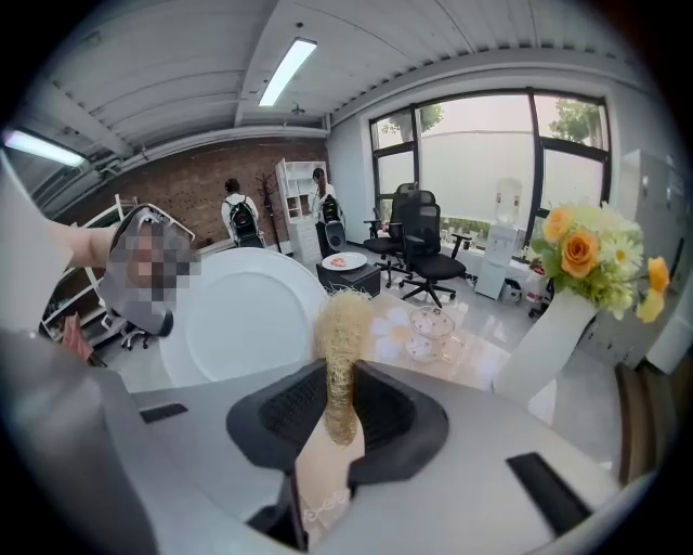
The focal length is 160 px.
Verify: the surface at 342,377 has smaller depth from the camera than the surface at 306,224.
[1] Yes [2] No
1
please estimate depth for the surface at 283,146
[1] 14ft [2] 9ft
2
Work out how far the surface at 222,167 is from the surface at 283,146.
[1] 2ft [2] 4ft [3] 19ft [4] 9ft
2
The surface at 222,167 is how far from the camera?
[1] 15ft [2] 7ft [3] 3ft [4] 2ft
2
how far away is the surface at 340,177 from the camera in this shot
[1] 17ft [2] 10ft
2
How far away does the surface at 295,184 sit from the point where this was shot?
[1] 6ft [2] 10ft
2
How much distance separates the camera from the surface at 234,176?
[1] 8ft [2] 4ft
1
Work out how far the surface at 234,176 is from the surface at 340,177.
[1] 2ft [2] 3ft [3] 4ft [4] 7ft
4
